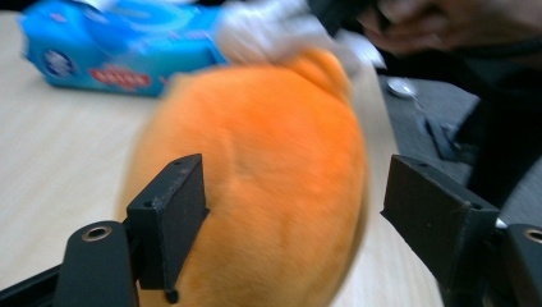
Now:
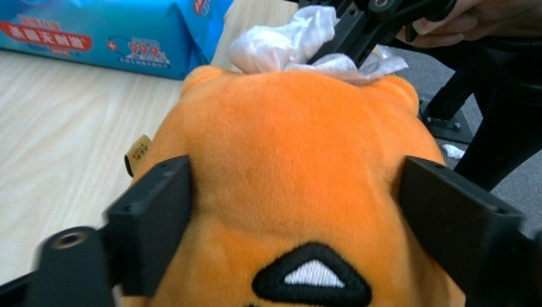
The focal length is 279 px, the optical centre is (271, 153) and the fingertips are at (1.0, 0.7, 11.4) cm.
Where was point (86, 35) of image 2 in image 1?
[146, 74]
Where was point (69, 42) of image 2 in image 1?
[135, 80]
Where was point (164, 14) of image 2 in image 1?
[199, 54]
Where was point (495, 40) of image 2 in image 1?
[471, 48]
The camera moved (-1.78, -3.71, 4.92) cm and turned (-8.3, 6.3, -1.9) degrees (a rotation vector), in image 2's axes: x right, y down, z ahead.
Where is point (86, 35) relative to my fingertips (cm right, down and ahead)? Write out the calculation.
Match in image 1: (146, 74)
Lens distortion: small
With the camera's turn undone = (146, 74) rotated by (8.3, -6.3, 1.9) degrees = (102, 16)
Parallax in y = 16 - 35 = -19 px
Pixels from centre = 16 - 153 = -137 px
Depth = (focal length * move down - pixels from centre * move ahead) / parallax = (279 * (-3.71) - (-137) * 4.92) / (-19) = (-1035.09 - (-674.04)) / (-19) = -361.05 / (-19) = 19.0 cm
Right of the camera ~ -12.8 cm
Down from the camera ~ -8.2 cm
Offset = (right, down, depth) - fingertips = (-12.8, -8.2, 19.0) - (1.0, 0.7, 11.4) = (-13.8, -8.9, 7.6) cm
Is that point where the fingertips would close? no
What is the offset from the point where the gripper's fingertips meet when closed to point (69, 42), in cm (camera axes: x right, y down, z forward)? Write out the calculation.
Match in image 1: (135, 80)
Lens distortion: small
With the camera's turn undone = (135, 80) rotated by (8.3, -6.3, 1.9) degrees = (89, 23)
Parallax in x = 89 - 69 = 20 px
Pixels from centre = 89 - 271 = -182 px
Depth = (focal length * move right - pixels from centre * move ahead) / parallax = (279 * (-1.78) - (-182) * 4.92) / 20 = (-496.62 - (-895.44)) / 20 = 398.82 / 20 = 19.9 cm
Right of the camera ~ -14.6 cm
Down from the camera ~ -8.0 cm
Offset = (right, down, depth) - fingertips = (-14.6, -8.0, 19.9) - (1.0, 0.7, 11.4) = (-15.6, -8.7, 8.5) cm
Is that point where the fingertips would close? no
